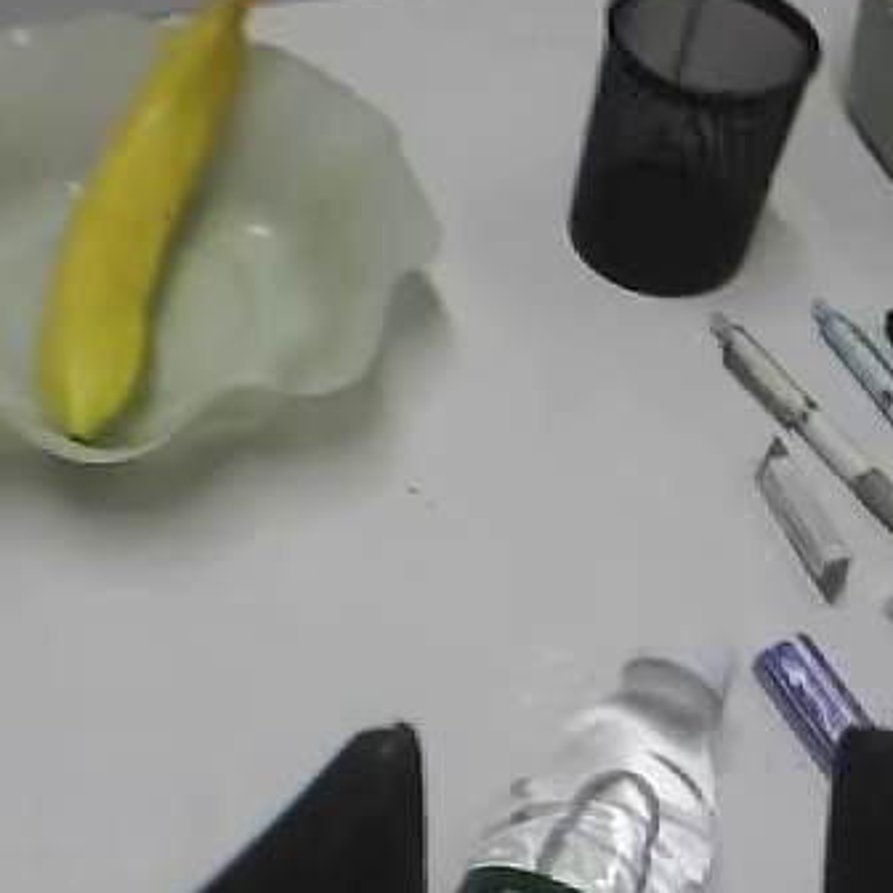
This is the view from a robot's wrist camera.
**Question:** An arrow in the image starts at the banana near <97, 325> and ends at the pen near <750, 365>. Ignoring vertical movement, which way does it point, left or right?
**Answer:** right

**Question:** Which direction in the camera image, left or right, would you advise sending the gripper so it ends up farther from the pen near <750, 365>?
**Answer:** left

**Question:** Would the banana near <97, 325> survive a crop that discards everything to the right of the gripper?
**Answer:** yes

